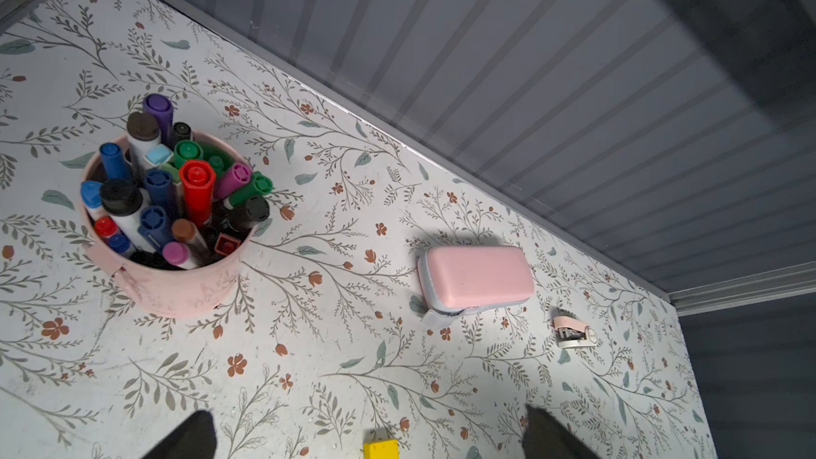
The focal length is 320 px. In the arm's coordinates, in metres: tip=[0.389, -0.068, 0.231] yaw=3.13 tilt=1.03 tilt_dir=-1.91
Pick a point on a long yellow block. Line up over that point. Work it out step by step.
Long yellow block: at (381, 453)
Where the gripper would land: (247, 422)
Offset right in the picture ≈ 0.115 m
Offset up in the picture ≈ -0.023 m
Picture right, in the arm's axes = (cos(yaw), sin(yaw)) = (cos(3.13), sin(3.13)) = (-1.000, 0.012)
Picture up, in the arm's axes = (-sin(yaw), cos(yaw)) = (-0.012, -1.000)
Move = offset right × picture right + offset up × picture up = 0.115 × (-1.000, 0.012) + (-0.023) × (-0.012, -1.000) = (-0.115, 0.024) m
Target = tip + move = (0.389, -0.068) + (-0.115, 0.024) = (0.274, -0.044) m
Length of the move = √((-0.115)² + 0.024²) = 0.117 m
Lined up before the move (within 0.02 m)? 0.117 ≥ 0.02, so no
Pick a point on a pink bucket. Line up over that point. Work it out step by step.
Pink bucket: at (137, 278)
Where the gripper would land: (247, 422)
Offset right in the picture ≈ -0.087 m
Offset up in the picture ≈ 0.068 m
Picture right, in the arm's axes = (cos(yaw), sin(yaw)) = (cos(3.13), sin(3.13)) = (-1.000, 0.012)
Picture up, in the arm's axes = (-sin(yaw), cos(yaw)) = (-0.012, -1.000)
Move = offset right × picture right + offset up × picture up = -0.087 × (-1.000, 0.012) + 0.068 × (-0.012, -1.000) = (0.086, -0.069) m
Target = tip + move = (0.389, -0.068) + (0.086, -0.069) = (0.475, -0.137) m
Length of the move = √(0.086² + (-0.069)²) = 0.110 m
Lined up before the move (within 0.02 m)? 0.110 ≥ 0.02, so no
